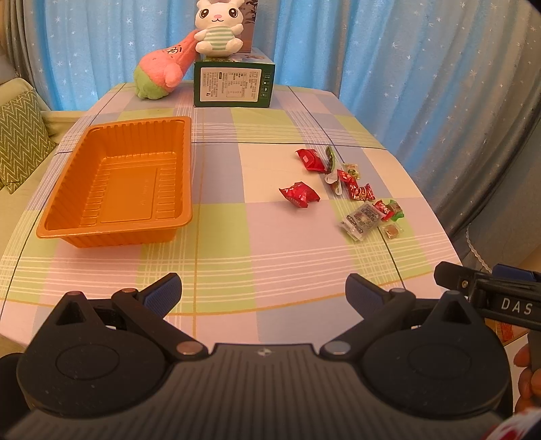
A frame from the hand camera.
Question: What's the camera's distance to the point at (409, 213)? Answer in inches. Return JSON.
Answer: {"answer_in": 17.2}

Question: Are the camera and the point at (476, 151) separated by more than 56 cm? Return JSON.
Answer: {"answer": true}

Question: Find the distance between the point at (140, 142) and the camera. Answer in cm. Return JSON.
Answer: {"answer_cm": 42.9}

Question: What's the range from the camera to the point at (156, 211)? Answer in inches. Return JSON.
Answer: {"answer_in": 14.0}

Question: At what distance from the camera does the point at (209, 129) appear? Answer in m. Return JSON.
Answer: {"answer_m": 0.528}

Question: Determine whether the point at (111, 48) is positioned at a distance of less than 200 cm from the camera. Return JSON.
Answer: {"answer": true}

